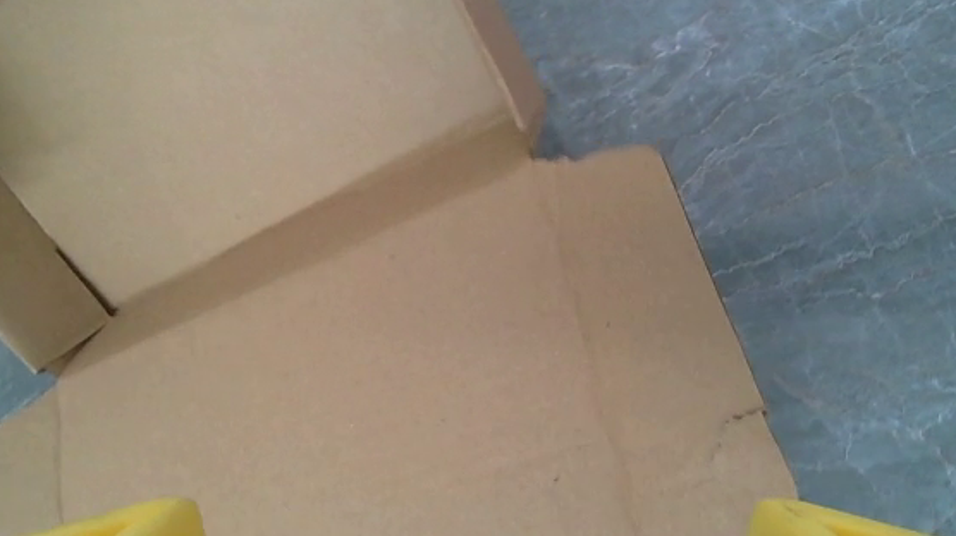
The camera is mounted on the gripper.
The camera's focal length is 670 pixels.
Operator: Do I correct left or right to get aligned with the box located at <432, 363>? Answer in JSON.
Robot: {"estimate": "left"}
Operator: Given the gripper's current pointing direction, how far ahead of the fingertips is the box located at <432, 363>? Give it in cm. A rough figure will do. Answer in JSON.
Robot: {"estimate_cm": 15}
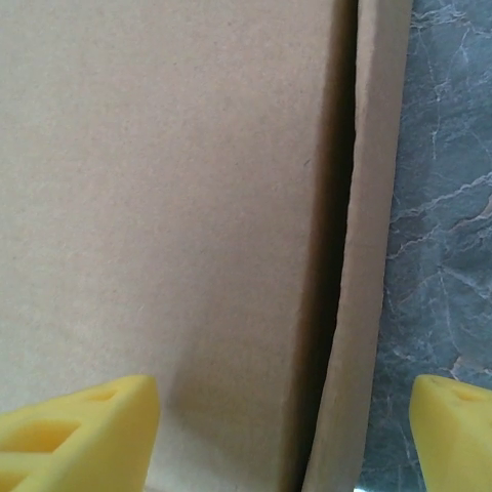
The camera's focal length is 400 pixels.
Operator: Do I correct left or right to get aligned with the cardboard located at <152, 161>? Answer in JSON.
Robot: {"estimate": "left"}
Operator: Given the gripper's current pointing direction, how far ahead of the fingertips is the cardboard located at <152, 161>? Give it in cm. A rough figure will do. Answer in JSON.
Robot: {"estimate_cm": 4}
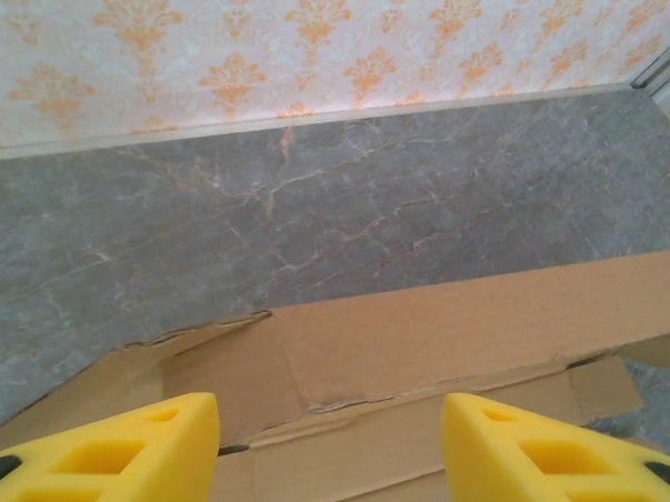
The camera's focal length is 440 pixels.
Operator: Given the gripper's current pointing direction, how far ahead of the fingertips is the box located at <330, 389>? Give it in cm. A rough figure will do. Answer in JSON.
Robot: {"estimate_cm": 5}
